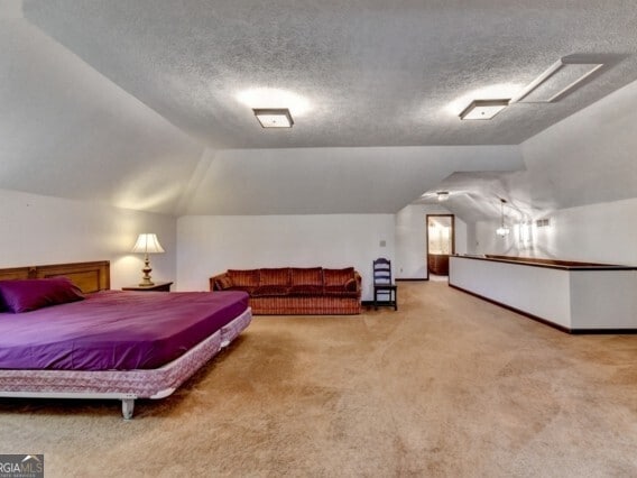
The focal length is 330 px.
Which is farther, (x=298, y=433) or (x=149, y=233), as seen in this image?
(x=149, y=233)

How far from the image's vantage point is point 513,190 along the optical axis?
6.18m

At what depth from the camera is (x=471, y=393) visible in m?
2.69

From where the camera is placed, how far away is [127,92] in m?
3.27

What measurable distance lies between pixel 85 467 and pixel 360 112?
3.74 meters

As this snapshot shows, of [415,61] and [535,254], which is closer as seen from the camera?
[415,61]

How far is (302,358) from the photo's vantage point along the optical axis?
3583 millimetres

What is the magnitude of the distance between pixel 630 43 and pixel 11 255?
590 cm

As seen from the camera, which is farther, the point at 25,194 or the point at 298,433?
the point at 25,194

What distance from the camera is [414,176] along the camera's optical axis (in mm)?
5587

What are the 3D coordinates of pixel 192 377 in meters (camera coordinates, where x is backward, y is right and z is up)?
(-3.15, -1.19, -1.32)

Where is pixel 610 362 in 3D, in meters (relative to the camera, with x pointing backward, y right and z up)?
(-3.23, 3.00, -1.27)

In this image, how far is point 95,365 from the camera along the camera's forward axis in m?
2.39

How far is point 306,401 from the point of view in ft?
8.65

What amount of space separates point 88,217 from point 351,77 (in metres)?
3.94

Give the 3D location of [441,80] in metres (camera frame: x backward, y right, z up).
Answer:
(-2.93, 1.12, 1.45)

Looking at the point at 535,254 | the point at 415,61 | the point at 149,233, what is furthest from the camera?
the point at 535,254

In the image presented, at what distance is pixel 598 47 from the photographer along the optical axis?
2401mm

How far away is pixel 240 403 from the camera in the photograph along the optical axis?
263 cm

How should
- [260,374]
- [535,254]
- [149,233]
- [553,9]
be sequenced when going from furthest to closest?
1. [535,254]
2. [149,233]
3. [260,374]
4. [553,9]

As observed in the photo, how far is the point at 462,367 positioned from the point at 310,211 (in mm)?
4193

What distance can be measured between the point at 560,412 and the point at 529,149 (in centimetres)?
389

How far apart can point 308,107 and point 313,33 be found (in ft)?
4.19
